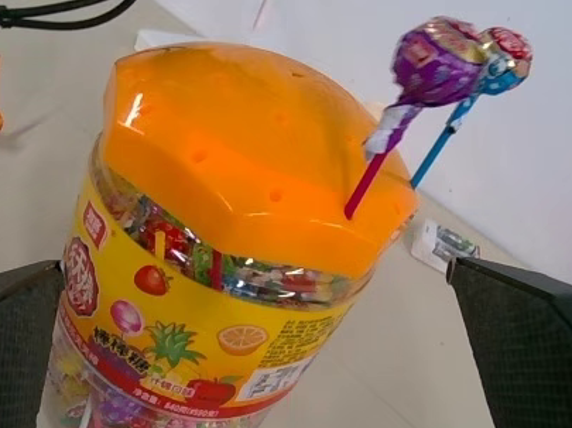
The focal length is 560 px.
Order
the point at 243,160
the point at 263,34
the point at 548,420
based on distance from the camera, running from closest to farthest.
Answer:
1. the point at 548,420
2. the point at 243,160
3. the point at 263,34

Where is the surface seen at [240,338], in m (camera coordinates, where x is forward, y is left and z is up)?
(0.220, 0.018, -0.049)

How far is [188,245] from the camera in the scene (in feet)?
0.661

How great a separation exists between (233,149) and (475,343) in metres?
0.120

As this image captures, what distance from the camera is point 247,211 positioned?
18.9cm

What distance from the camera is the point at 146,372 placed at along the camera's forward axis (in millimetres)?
233

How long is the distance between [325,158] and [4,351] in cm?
14.9

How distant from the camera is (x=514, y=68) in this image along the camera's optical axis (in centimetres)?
21.0

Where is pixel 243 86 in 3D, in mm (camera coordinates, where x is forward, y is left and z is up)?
(217, 17, 49)

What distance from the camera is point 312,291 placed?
0.218 meters

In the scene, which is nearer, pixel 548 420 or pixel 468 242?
pixel 548 420

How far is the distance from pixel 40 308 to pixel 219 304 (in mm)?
127

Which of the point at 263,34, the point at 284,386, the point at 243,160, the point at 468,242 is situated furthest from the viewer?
the point at 263,34

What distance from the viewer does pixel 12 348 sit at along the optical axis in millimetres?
74

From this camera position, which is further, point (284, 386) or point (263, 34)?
point (263, 34)

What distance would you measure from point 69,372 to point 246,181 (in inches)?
6.24

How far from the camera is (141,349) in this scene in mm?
227

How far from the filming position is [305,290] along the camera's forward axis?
0.216 m

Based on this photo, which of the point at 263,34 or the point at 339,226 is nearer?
the point at 339,226

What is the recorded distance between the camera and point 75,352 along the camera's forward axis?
259 millimetres

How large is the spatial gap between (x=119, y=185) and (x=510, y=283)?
161mm

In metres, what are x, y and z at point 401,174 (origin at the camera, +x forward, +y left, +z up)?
(0.233, -0.046, 0.016)

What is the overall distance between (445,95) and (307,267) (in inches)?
3.00
